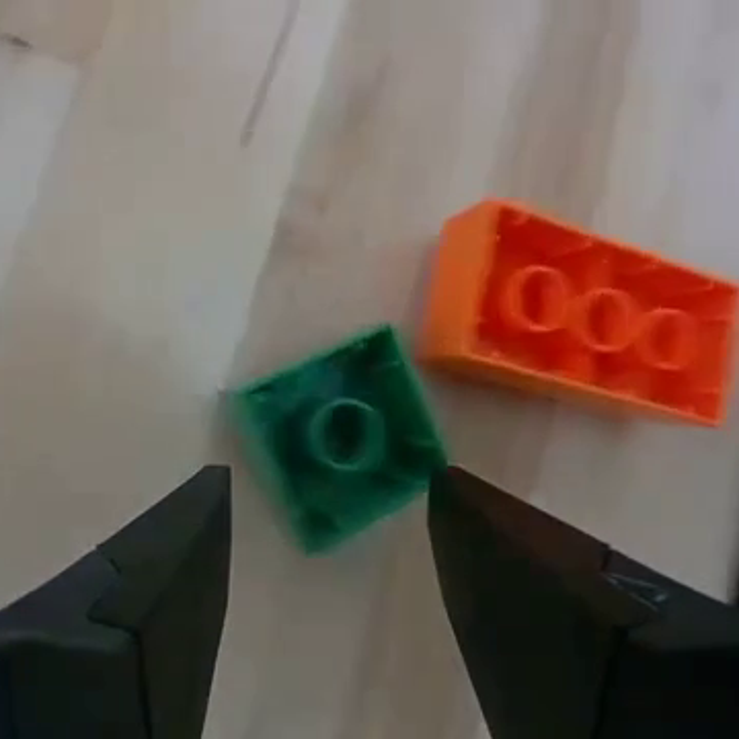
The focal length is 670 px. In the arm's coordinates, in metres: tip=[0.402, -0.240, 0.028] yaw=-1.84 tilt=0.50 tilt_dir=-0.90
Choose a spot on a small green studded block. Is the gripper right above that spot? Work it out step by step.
Small green studded block: pixel (341, 434)
Where the gripper would land: (310, 484)
Offset right in the image: about 0.006 m
Offset up in the image: about 0.010 m
Image right, in the arm's axes = (cos(yaw), sin(yaw)) = (cos(-1.84), sin(-1.84)) = (-0.266, -0.964)
Image up, in the arm's axes = (-sin(yaw), cos(yaw)) = (0.964, -0.266)
Move = offset right * image right + offset up * image up = 0.006 * (-0.266, -0.964) + 0.010 * (0.964, -0.266) = (0.008, -0.008) m
Goal = tip + move = (0.402, -0.240) + (0.008, -0.008) = (0.410, -0.248) m
Length of the move = sqrt(0.008^2 + (-0.008)^2) = 0.011 m
Lined up (within 0.02 m)? 0.011 < 0.02, so yes
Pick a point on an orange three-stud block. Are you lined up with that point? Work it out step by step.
Orange three-stud block: pixel (586, 315)
Where the gripper would land: (310, 484)
Offset right in the image: about 0.058 m
Offset up in the image: about 0.033 m
Image right, in the arm's axes = (cos(yaw), sin(yaw)) = (cos(-1.84), sin(-1.84)) = (-0.266, -0.964)
Image up, in the arm's axes = (-sin(yaw), cos(yaw)) = (0.964, -0.266)
Move = offset right * image right + offset up * image up = 0.058 * (-0.266, -0.964) + 0.033 * (0.964, -0.266) = (0.016, -0.065) m
Goal = tip + move = (0.402, -0.240) + (0.016, -0.065) = (0.418, -0.305) m
Length of the move = sqrt(0.016^2 + (-0.065)^2) = 0.067 m
Lined up (within 0.02 m)? 0.067 >= 0.02, so no
